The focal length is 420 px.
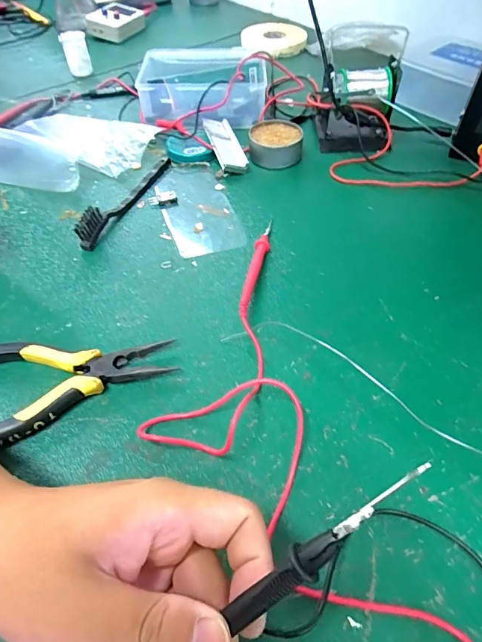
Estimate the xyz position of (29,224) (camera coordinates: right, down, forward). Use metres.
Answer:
(-0.221, -0.101, 0.437)

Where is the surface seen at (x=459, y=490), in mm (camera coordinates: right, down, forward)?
(139, 108, 265)

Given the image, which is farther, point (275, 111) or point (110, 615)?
point (275, 111)

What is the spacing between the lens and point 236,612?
0.154m

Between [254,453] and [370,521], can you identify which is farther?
[254,453]

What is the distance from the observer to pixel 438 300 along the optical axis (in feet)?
1.207

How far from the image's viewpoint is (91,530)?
16.3 centimetres

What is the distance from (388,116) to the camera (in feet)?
1.645

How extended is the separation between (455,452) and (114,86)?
25.37 inches

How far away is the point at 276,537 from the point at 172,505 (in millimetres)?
106

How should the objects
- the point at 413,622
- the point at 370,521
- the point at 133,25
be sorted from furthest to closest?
the point at 133,25 > the point at 370,521 > the point at 413,622

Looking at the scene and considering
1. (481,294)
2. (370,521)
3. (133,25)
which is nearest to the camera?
(370,521)

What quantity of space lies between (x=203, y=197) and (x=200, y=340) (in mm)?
191

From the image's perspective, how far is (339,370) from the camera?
0.319 m

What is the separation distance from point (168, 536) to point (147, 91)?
532 mm

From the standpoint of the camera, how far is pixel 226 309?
362 millimetres

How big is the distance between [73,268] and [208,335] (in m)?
0.155

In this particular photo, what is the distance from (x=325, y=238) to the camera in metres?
0.418

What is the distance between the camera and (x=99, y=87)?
2.052 ft

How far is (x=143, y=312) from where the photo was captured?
14.20 inches

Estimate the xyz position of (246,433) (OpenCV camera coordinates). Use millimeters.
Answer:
(4, 78, 290)

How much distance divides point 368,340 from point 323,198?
189 millimetres

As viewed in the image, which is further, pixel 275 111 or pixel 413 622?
pixel 275 111
